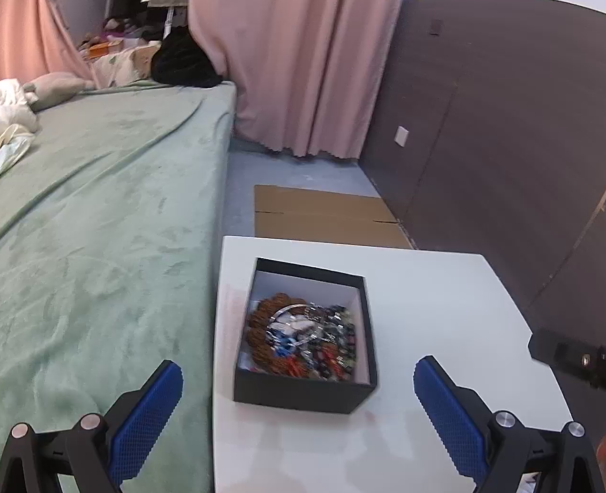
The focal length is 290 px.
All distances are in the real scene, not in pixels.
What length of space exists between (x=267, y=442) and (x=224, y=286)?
0.174 m

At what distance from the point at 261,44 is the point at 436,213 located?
124.3cm

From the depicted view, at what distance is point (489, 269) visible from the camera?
0.444 m

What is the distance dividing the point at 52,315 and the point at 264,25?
1.619 m

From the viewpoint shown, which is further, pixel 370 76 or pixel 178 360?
pixel 370 76

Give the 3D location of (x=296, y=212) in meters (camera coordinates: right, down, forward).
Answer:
(-0.031, -0.155, 1.314)

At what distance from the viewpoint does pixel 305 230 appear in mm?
1212

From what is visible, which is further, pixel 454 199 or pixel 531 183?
pixel 454 199

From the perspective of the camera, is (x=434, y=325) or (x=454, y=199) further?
(x=454, y=199)

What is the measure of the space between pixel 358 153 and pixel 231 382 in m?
1.766

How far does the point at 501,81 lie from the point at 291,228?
1014 millimetres

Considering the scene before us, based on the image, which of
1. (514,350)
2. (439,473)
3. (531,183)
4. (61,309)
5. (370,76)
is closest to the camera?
(439,473)

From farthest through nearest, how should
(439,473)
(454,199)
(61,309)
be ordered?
(454,199) → (61,309) → (439,473)

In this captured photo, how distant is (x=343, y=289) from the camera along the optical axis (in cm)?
28.1

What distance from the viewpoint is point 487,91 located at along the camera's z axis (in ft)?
2.585

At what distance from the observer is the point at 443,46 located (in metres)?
0.974

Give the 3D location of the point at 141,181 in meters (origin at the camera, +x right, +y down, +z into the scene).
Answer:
(-0.288, -0.124, 0.462)

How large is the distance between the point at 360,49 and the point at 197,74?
872 mm

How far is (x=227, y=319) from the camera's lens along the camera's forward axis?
0.920 ft

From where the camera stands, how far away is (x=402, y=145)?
1.373 m

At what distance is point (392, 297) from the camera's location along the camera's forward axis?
1.159 feet

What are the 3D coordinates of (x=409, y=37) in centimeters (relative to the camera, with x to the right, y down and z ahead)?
(56.9, -114.6, 121.4)

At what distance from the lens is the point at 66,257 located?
29.0 cm
